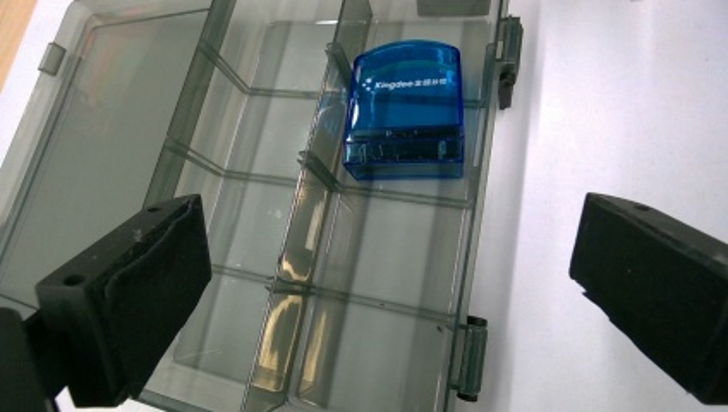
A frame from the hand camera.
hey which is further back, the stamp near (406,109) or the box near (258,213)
The box is further.
